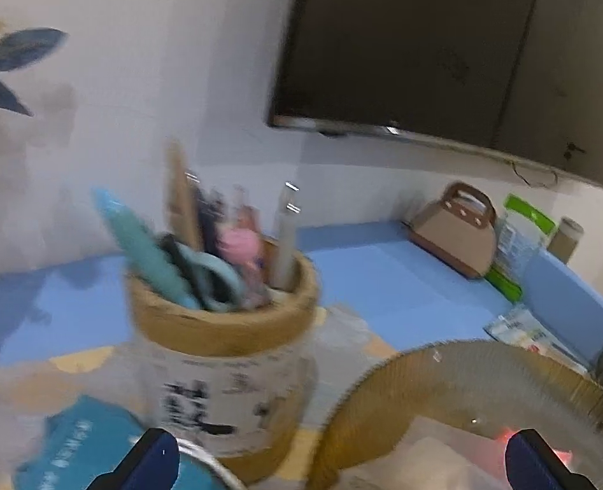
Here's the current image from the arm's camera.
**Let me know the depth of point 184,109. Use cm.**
35.8

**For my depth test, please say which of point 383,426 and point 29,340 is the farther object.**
point 29,340

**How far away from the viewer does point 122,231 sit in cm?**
14.6

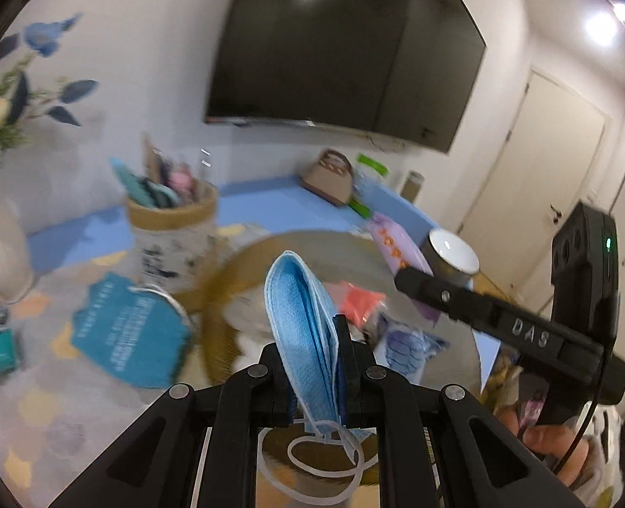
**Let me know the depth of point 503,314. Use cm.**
9.1

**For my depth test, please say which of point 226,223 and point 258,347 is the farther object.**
point 226,223

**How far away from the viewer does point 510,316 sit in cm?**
8.8

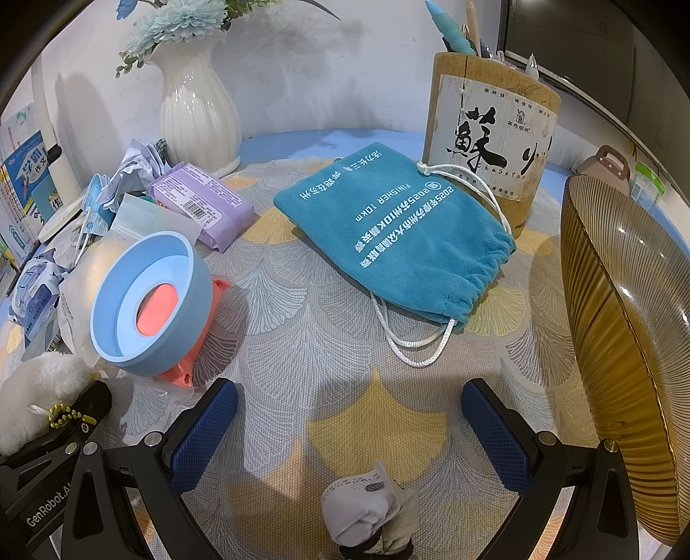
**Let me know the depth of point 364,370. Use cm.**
11.7

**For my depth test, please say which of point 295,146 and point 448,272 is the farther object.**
point 295,146

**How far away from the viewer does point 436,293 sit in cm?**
12.0

